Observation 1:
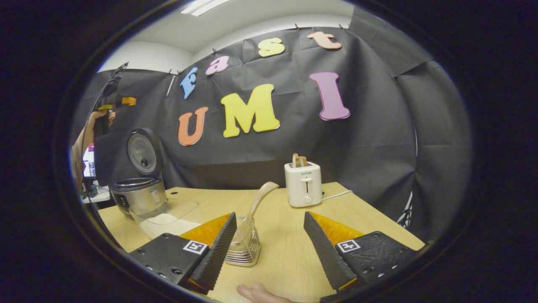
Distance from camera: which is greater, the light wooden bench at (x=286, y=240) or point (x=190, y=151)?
point (x=190, y=151)
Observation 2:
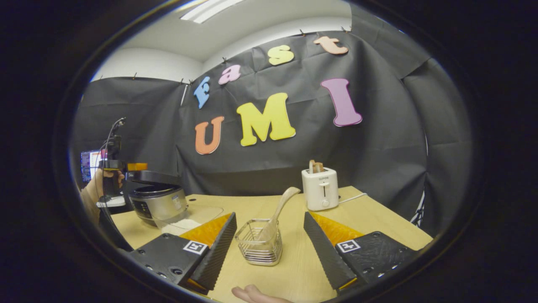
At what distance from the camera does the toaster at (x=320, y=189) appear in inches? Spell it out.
nineteen inches
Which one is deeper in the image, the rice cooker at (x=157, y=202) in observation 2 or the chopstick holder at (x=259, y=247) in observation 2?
the rice cooker
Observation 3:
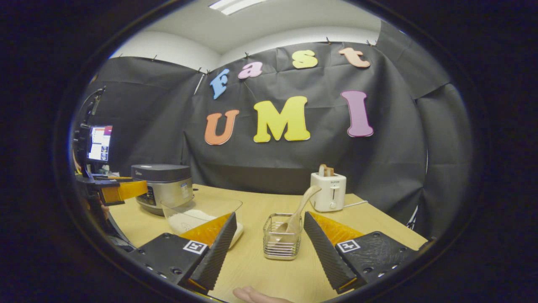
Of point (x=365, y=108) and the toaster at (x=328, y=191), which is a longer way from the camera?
point (x=365, y=108)
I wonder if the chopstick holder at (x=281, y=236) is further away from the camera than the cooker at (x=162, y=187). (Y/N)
N
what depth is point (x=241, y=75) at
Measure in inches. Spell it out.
forty-two inches
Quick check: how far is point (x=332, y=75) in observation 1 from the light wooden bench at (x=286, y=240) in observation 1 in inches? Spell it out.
thirty-four inches
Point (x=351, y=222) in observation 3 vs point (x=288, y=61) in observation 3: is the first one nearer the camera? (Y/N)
Y
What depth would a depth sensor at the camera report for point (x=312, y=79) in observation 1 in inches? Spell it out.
twenty-three inches
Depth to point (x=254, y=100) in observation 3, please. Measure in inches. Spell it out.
thirty-eight inches
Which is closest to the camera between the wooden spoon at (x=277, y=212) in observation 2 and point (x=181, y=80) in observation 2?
the wooden spoon at (x=277, y=212) in observation 2
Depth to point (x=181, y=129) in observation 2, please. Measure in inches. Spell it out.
fifty inches
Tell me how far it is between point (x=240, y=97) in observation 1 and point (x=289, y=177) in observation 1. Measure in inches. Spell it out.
twenty-six inches
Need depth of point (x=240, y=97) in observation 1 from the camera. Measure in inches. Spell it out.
thirty-one inches
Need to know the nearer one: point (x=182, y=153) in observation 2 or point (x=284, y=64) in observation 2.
point (x=284, y=64) in observation 2
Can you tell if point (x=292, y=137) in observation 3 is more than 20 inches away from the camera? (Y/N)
Y
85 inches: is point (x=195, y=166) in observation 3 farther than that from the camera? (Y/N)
N
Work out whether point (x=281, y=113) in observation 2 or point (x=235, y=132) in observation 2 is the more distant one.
point (x=235, y=132) in observation 2
